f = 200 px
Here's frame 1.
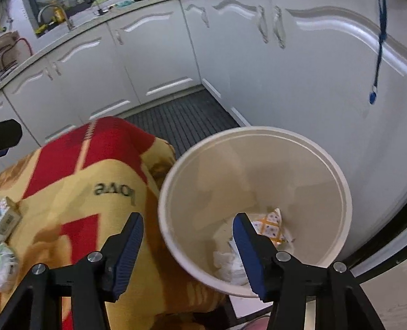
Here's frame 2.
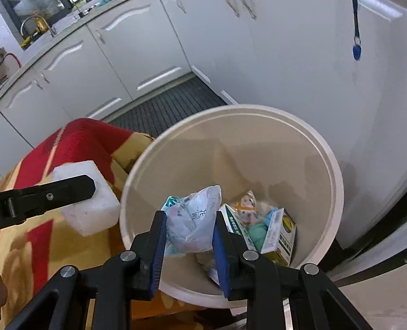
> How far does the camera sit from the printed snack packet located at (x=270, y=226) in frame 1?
approx. 16.7 inches
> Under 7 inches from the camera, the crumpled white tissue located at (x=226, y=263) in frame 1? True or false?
false
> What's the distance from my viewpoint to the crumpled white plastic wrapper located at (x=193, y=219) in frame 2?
approx. 4.3 inches
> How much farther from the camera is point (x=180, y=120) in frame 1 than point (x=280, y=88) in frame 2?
30.4 inches
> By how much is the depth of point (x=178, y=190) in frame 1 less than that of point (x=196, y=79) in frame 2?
40.0 inches
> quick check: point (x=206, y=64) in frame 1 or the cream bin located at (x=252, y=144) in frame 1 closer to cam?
the cream bin located at (x=252, y=144) in frame 1
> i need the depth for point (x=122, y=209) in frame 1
approx. 8.0 inches
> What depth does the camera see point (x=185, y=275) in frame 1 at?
approx. 10.3 inches
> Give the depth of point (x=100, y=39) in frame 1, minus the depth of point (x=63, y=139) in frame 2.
26.4 inches
